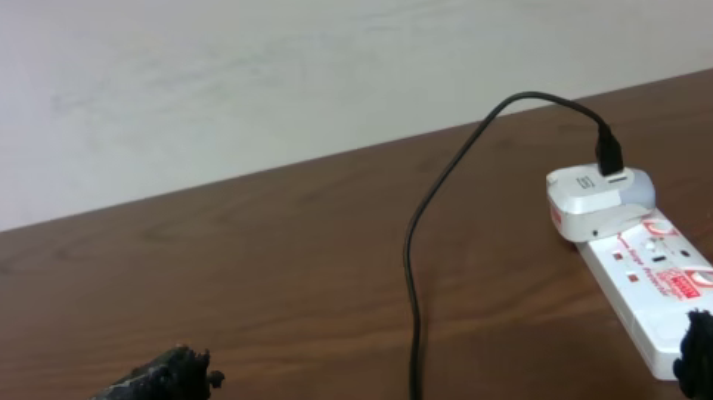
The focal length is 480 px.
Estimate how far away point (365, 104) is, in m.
0.599
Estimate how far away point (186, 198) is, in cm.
59.4
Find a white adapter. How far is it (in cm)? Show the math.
Location: (600, 204)
Endpoints: (551, 208), (653, 191)
Apparent size = √((653 − 551)² + (208 − 191)²) = 103 px
Real size ≈ 7.0 cm
Depth = focal length × real size / apparent size = 480 × 7.0 / 103 = 32.6 cm
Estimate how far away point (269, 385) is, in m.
0.316
